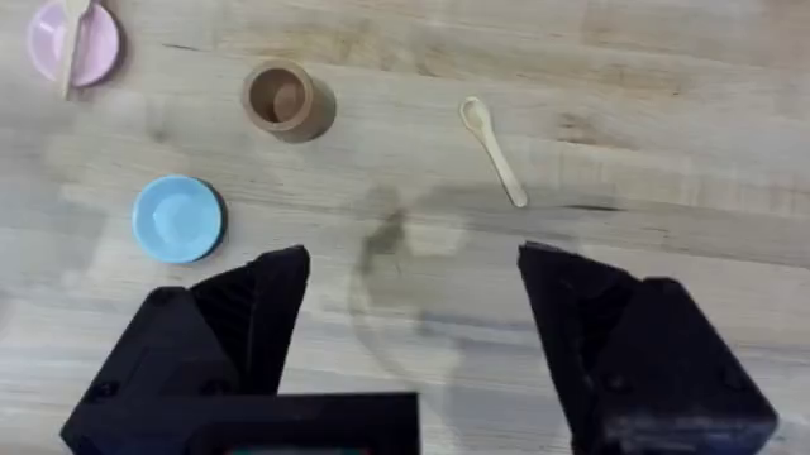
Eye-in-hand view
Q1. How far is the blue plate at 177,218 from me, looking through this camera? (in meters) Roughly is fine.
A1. Approximately 0.42 meters.

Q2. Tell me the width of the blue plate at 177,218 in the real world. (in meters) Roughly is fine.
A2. Approximately 0.08 meters.

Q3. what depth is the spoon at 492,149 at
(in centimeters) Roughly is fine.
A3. Approximately 42 centimeters.

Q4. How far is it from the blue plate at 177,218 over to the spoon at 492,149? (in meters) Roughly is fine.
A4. Approximately 0.29 meters.

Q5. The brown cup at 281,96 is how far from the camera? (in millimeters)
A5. Approximately 409 millimeters.

